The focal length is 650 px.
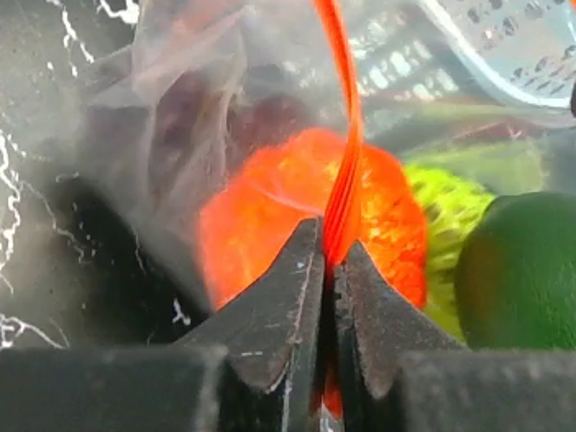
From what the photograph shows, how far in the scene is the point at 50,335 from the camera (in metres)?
0.35

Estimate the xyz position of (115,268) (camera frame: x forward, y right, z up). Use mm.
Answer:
(378, -97, -29)

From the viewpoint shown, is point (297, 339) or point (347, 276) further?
point (347, 276)

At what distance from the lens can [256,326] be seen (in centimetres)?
9.0

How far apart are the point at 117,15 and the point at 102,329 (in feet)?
0.64

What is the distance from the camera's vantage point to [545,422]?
32mm

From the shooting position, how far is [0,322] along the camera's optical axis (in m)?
0.35

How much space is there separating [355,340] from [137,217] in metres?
0.32

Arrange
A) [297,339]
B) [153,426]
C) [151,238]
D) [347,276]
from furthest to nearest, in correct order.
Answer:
1. [151,238]
2. [347,276]
3. [297,339]
4. [153,426]

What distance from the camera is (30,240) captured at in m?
0.36

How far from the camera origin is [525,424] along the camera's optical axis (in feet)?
0.11

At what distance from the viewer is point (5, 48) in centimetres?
37.6

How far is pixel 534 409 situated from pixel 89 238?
14.32 inches

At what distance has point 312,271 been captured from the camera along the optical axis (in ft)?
0.37

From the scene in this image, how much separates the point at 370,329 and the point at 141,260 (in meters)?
0.32

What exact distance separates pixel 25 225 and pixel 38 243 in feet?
0.04

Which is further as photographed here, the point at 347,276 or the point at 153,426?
the point at 347,276

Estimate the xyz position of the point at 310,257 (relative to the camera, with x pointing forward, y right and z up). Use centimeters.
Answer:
(12.0, 0.4, -0.7)

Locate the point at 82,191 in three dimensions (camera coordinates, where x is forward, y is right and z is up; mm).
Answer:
(379, -117, 15)

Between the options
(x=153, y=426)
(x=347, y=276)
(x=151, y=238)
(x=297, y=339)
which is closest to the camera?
(x=153, y=426)

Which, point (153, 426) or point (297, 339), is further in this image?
point (297, 339)

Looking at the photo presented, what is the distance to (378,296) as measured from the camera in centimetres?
9.9
